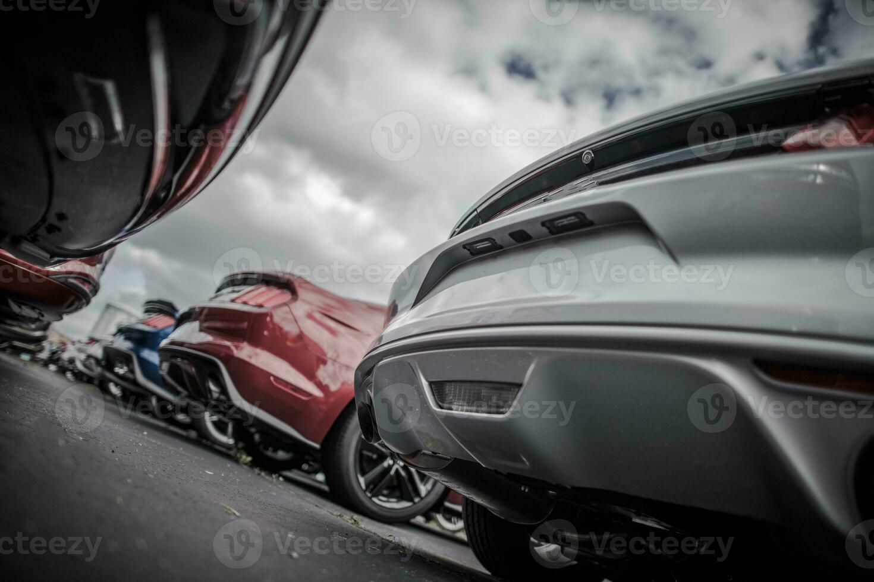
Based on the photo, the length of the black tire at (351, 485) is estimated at 2.3 ft.
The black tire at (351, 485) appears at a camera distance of 11.8 ft.
